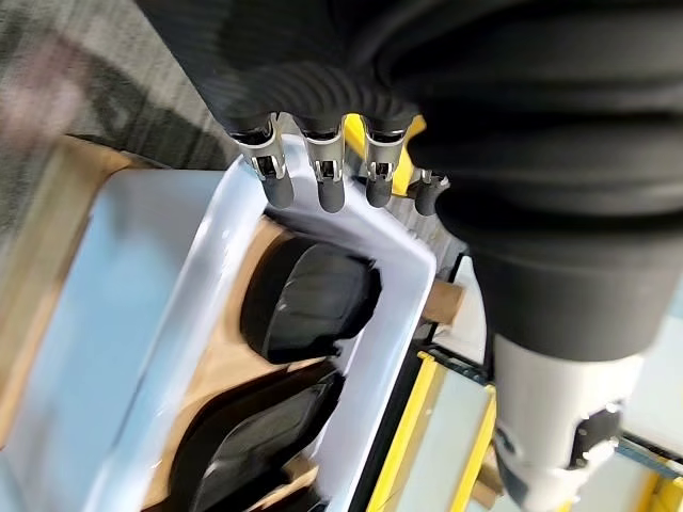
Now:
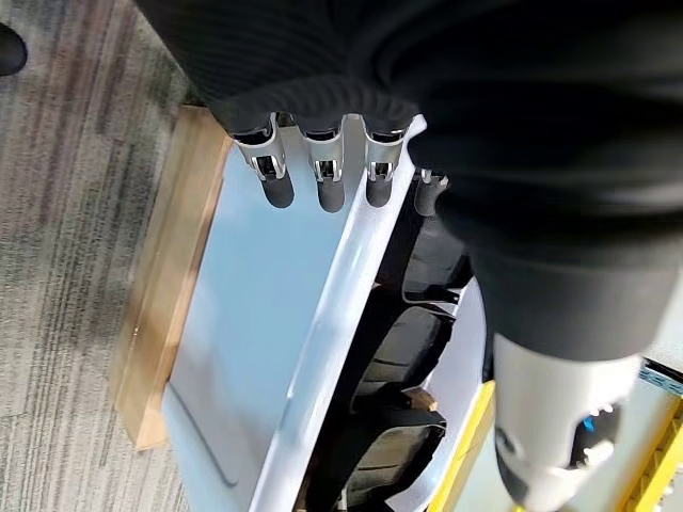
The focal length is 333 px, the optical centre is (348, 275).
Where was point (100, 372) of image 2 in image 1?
out of view
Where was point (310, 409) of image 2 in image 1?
[116, 504]
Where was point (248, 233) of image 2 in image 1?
[102, 285]
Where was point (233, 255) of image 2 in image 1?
[84, 308]
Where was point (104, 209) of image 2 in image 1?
out of view
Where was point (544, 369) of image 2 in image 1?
on the gripper
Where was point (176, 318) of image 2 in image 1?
[16, 375]
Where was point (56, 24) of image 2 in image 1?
out of view
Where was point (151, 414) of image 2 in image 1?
out of view
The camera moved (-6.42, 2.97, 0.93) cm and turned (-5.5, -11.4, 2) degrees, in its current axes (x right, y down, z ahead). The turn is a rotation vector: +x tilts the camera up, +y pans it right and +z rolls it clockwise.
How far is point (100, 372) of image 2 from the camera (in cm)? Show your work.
In image 1: out of view, so can't triangulate
Estimated depth ≈ 62.6 cm
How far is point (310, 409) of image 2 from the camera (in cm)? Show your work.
In image 1: (116, 504)
Lens distortion: small
Without the rotation = (116, 504) rotated by (5.5, 11.4, -2) degrees = (219, 446)
Parallax in x = 219 − 310 = -91 px
Pixels from centre = 219 − 348 = -129 px
Depth = (focal length × move right − pixels from centre × move ahead) / parallax = (333 × (-6.42) − (-129) × 0.93) / (-91) = (-2137.86 − (-119.97)) / (-91) = -2017.89 / (-91) = 22.2 cm
